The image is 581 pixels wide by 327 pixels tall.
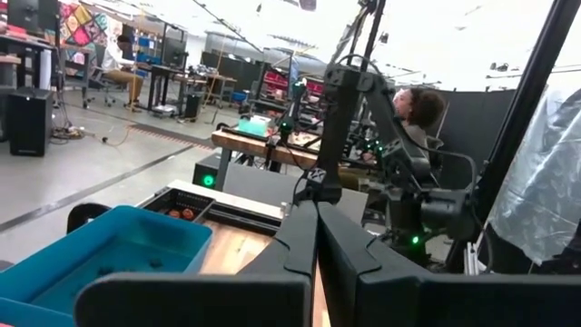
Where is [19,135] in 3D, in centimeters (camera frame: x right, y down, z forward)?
(-257.7, -28.3, 274.7)

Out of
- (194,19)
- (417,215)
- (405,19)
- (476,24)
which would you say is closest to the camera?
(417,215)

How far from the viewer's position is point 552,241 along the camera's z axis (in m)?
1.962

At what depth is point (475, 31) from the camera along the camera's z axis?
4080 millimetres

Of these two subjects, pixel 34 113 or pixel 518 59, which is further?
pixel 518 59

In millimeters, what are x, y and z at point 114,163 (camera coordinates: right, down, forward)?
(-1872, -19, 3080)

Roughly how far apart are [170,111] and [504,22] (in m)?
5.231

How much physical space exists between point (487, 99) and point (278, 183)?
2.746 metres

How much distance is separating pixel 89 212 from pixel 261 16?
497.7cm

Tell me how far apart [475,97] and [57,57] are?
499.0 cm

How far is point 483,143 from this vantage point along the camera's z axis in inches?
115.97

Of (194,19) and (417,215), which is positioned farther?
(194,19)

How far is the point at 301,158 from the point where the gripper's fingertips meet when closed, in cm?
158.8

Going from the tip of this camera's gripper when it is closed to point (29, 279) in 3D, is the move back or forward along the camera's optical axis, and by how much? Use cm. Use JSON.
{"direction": "forward", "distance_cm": 26.2}

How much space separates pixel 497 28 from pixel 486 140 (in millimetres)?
1888

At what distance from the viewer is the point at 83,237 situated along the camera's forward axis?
1.502ft

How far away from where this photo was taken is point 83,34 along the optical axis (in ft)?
15.371

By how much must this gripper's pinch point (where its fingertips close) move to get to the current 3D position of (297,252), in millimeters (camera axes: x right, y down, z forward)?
(-9, 0, -43)

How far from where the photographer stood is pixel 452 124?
362.4 centimetres

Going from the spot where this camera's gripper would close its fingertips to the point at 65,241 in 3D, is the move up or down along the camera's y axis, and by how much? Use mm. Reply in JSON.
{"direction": "down", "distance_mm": 90}

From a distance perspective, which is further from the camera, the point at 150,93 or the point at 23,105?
the point at 150,93

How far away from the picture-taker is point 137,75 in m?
5.242

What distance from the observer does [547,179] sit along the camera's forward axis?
2129 millimetres

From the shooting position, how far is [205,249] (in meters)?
0.507

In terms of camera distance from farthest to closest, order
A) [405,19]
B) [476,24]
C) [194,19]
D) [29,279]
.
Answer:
[194,19], [405,19], [476,24], [29,279]

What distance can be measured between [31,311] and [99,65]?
18.935ft

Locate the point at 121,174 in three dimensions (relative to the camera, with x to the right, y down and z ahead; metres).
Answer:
(-1.682, 0.089, 2.871)
